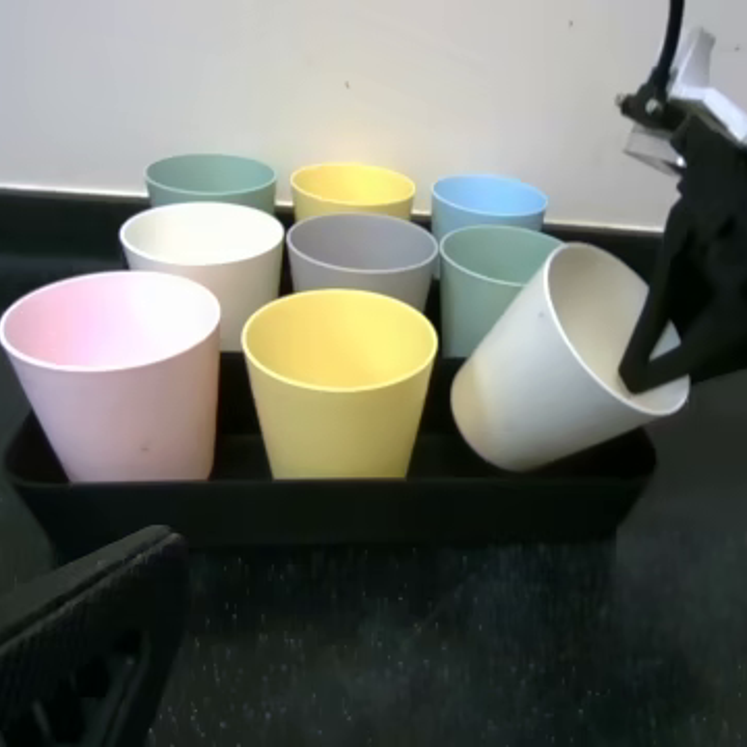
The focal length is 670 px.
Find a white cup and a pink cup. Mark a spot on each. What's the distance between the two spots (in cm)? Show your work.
White cup: pixel (544, 403), depth ≈ 25.1 cm
Pink cup: pixel (106, 335), depth ≈ 27.3 cm
Offset across the image ≈ 17.8 cm
Depth offset = 27.3 - 25.1 = 2.2 cm
Distance = sqrt(offset across the image^2 + depth offset^2) = sqrt(17.8^2 + 2.2^2) = 17.9 cm
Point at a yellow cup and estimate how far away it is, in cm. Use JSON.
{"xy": [337, 343], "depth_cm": 29.8}
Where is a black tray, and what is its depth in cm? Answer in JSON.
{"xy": [461, 501], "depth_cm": 27.4}
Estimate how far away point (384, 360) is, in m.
0.30
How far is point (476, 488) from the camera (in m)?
0.27
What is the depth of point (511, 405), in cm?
26.1
